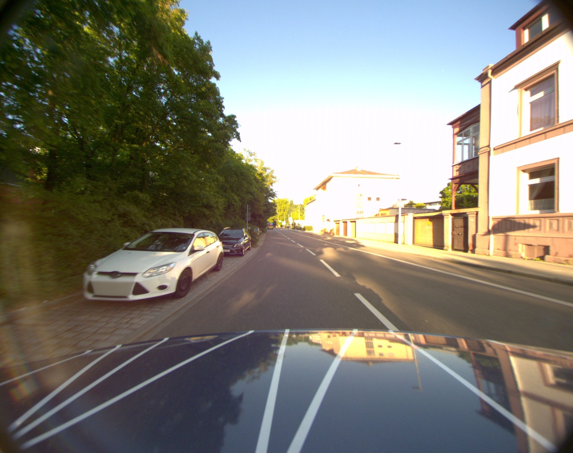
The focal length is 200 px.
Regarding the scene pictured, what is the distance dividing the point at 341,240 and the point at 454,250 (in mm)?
12277

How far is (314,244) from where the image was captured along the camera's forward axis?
58.8 ft

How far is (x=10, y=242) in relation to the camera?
14.7 ft

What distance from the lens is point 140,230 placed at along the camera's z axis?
25.2ft

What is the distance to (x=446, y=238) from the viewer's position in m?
12.8

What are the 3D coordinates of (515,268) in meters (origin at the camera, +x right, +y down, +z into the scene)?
(8.73, 1.52, 7.70)

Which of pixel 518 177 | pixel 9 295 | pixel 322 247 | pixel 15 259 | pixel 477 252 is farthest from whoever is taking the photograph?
pixel 322 247

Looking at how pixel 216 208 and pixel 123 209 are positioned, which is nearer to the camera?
pixel 123 209

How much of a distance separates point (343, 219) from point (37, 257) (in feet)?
114

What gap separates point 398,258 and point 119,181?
13.5 metres

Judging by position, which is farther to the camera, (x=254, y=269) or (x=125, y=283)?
(x=254, y=269)

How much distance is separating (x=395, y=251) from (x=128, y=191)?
1558cm

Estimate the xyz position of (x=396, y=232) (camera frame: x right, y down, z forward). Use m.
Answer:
(9.73, 0.32, 17.91)

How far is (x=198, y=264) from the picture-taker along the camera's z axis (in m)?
5.22

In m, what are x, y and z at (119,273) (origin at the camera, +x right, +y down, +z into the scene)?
(-3.11, 0.84, 3.72)

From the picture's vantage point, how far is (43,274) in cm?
431

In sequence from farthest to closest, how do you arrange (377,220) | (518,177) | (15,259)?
1. (377,220)
2. (518,177)
3. (15,259)

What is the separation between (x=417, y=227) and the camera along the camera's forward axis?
52.4 feet

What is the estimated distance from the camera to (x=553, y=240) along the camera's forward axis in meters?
7.97

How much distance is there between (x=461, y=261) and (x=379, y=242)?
10.8 meters

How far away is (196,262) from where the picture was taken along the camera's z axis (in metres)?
5.12

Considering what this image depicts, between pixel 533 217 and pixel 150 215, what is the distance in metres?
16.8
